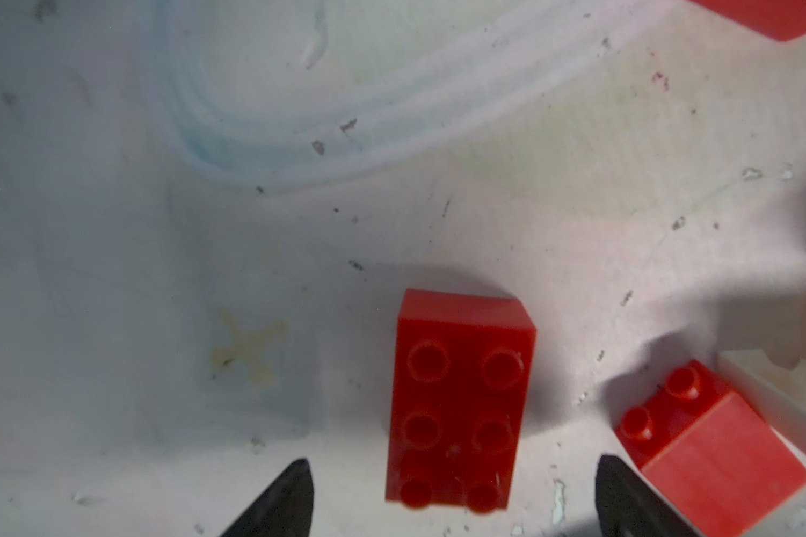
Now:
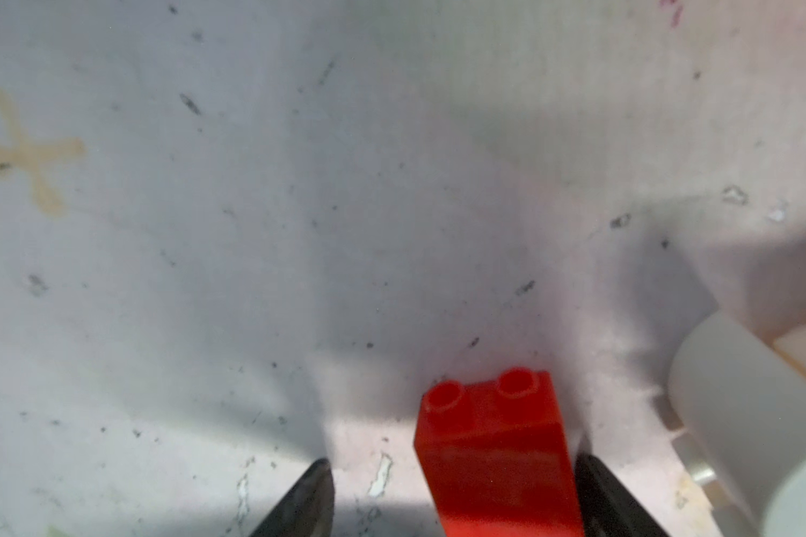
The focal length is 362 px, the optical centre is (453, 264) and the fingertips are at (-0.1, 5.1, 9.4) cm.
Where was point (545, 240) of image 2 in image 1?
[629, 258]
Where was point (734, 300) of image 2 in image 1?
[785, 244]
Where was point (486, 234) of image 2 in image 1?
[586, 270]
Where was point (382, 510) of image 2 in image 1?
[567, 535]
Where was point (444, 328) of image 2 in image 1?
[575, 353]
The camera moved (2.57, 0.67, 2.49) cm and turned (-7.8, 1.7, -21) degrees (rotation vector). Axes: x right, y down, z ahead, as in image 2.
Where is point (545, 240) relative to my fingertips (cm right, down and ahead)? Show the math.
In image 1: (629, 258)
Lens distortion: small
Without the rotation = (629, 258) rotated by (7.8, -1.7, 21) degrees = (616, 271)
Shift in x = 616 - 545 = 71 px
Pixels from centre = 616 - 453 = 163 px
Depth = (focal length * move right - pixels from centre * move ahead) / shift = (362 * 2.57 - 163 * 2.49) / 71 = (930.34 - 405.87) / 71 = 524.47 / 71 = 7.4 cm
Right of the camera = (x - centre x) * depth / focal length = (545 - 453) * 7.4 / 362 = 1.9 cm
Down from the camera = (y - centre y) * depth / focal length = (240 - 264) * 7.4 / 362 = -0.5 cm
Offset = (right, down, depth) - fingertips = (1.9, -0.5, 7.4) - (-0.1, 5.1, 9.4) = (2.0, -5.6, -2.0) cm
If I closed now, would that point be between the fingertips? no
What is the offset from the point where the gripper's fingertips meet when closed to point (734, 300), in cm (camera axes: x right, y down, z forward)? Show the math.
In image 1: (785, 244)
Lens distortion: small
Without the rotation = (785, 244) rotated by (7.8, -1.7, 21) degrees = (759, 312)
Shift in x = 759 - 734 = 25 px
Pixels from centre = 759 - 453 = 306 px
Depth = (focal length * move right - pixels from centre * move ahead) / shift = (362 * 2.57 - 306 * 2.49) / 25 = (930.34 - 761.94) / 25 = 168.4 / 25 = 6.7 cm
Right of the camera = (x - centre x) * depth / focal length = (734 - 453) * 6.7 / 362 = 5.2 cm
Down from the camera = (y - centre y) * depth / focal length = (300 - 264) * 6.7 / 362 = 0.7 cm
Offset = (right, down, depth) - fingertips = (5.2, 0.7, 6.7) - (-0.1, 5.1, 9.4) = (5.3, -4.4, -2.7) cm
If I closed now, would that point be between the fingertips? no
